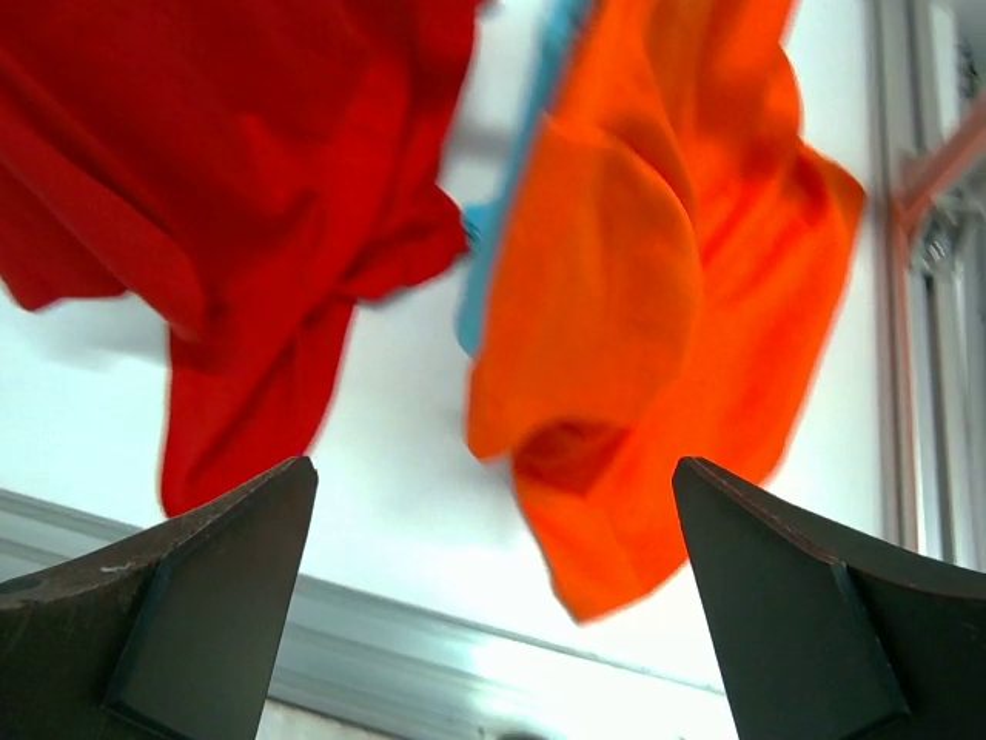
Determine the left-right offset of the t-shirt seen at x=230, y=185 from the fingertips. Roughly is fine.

left 20 centimeters

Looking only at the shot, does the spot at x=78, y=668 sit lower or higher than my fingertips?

lower

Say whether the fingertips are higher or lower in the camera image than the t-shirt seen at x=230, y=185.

lower

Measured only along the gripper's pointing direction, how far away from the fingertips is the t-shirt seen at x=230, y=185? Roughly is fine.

roughly 34 centimeters

